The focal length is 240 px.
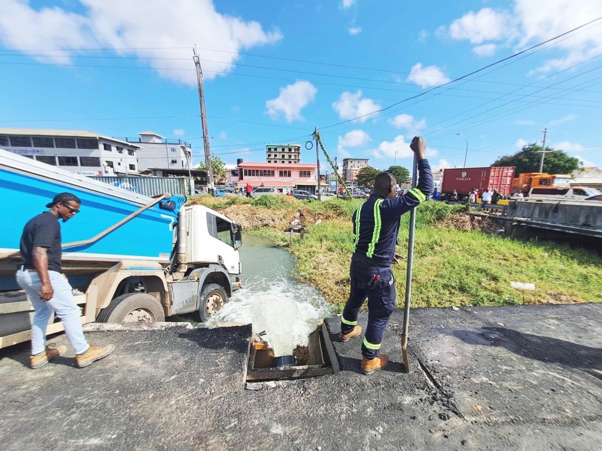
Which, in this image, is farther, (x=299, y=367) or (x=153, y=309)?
(x=153, y=309)

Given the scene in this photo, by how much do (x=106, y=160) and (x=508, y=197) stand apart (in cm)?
5122

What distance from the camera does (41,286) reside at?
2162 millimetres

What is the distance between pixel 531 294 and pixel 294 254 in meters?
7.21

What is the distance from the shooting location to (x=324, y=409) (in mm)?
1943

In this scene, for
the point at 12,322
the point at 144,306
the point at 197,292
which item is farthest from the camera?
the point at 197,292

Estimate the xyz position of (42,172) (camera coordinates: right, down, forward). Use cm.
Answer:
(-276, -57, 259)

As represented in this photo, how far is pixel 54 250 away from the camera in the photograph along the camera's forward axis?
2219mm

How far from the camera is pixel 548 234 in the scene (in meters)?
9.23

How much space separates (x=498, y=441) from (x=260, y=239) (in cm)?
1234

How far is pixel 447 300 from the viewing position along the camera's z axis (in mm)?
5020

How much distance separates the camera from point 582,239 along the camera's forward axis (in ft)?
27.8

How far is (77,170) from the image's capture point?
118 ft

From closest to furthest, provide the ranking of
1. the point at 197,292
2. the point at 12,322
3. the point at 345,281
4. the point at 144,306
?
the point at 12,322 → the point at 144,306 → the point at 197,292 → the point at 345,281

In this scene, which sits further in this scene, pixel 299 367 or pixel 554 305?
pixel 554 305

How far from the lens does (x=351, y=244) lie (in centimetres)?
997

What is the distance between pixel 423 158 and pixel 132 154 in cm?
5337

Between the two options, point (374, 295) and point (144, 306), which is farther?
point (144, 306)

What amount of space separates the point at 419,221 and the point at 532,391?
1240cm

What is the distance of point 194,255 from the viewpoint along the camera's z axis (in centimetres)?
440

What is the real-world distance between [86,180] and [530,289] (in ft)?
26.9

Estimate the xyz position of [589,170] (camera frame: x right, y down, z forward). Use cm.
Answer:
(5146, -988, 4334)

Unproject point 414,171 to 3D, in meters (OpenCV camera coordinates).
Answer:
(1.13, -0.54, 2.42)
